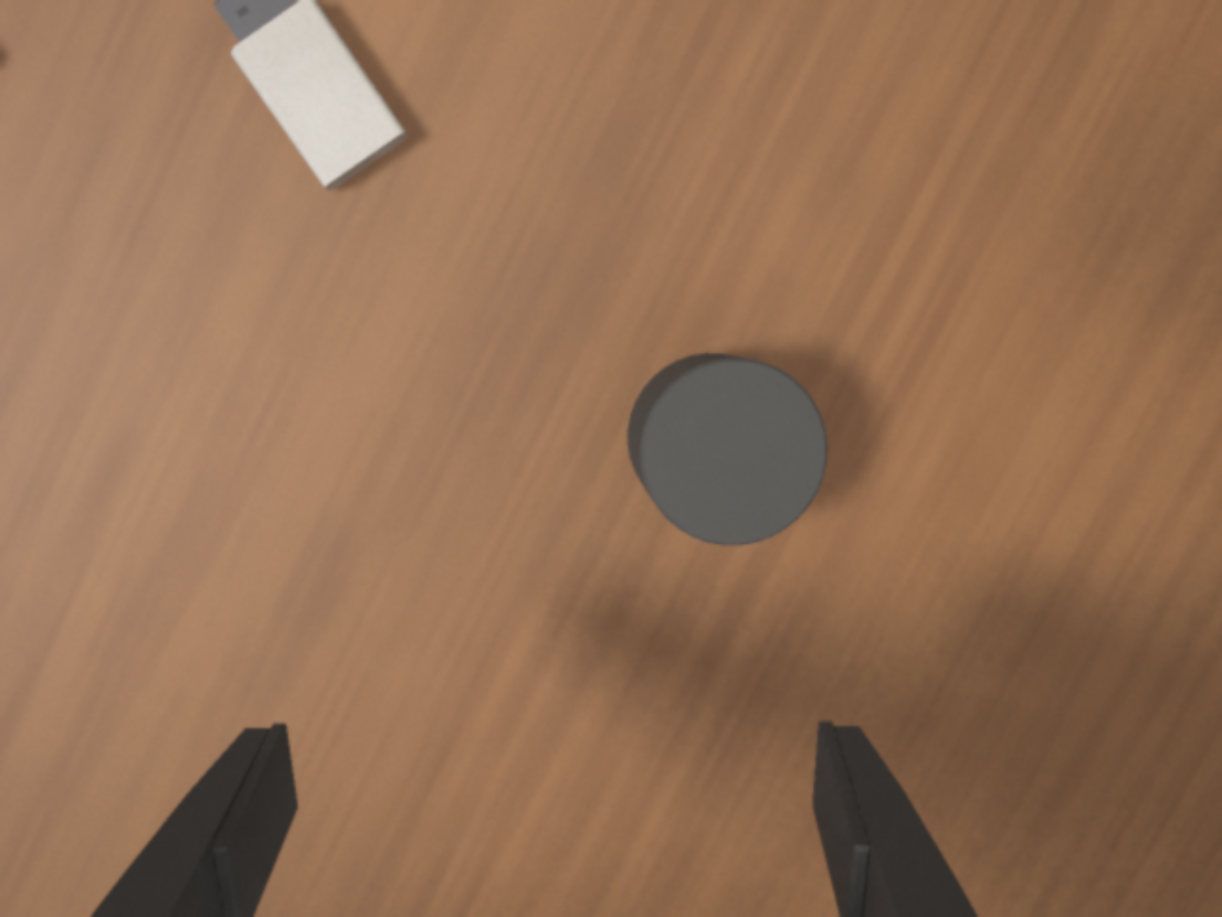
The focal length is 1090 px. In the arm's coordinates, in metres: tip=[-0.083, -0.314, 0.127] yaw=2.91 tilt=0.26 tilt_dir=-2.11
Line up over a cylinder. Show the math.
Cylinder: pixel (728, 447)
Spot straight below the gripper: (546, 617)
Offset right in the picture ≈ 0.034 m
Offset up in the picture ≈ 0.039 m
Picture right, in the arm's axes = (cos(yaw), sin(yaw)) = (cos(2.91), sin(2.91)) = (-0.973, 0.230)
Picture up, in the arm's axes = (-sin(yaw), cos(yaw)) = (-0.230, -0.973)
Move = offset right · picture right + offset up · picture up = 0.034 · (-0.973, 0.230) + 0.039 · (-0.230, -0.973) = (-0.042, -0.030) m
Target = tip + move = (-0.083, -0.314) + (-0.042, -0.030) = (-0.125, -0.344) m
Length of the move = √((-0.042)² + (-0.030)²) = 0.052 m
Lined up already (within 0.02 m)? 0.052 ≥ 0.02, so no
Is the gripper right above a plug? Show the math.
Plug: pixel (312, 85)
Spot straight below the gripper: (546, 617)
Offset right in the picture ≈ -0.043 m
Offset up in the picture ≈ 0.109 m
Picture right, in the arm's axes = (cos(yaw), sin(yaw)) = (cos(2.91), sin(2.91)) = (-0.973, 0.230)
Picture up, in the arm's axes = (-sin(yaw), cos(yaw)) = (-0.230, -0.973)
Move = offset right · picture right + offset up · picture up = -0.043 · (-0.973, 0.230) + 0.109 · (-0.230, -0.973) = (0.017, -0.116) m
Target = tip + move = (-0.083, -0.314) + (0.017, -0.116) = (-0.066, -0.430) m
Length of the move = √(0.017² + (-0.116)²) = 0.117 m
Lined up (within 0.02 m)? 0.117 ≥ 0.02, so no
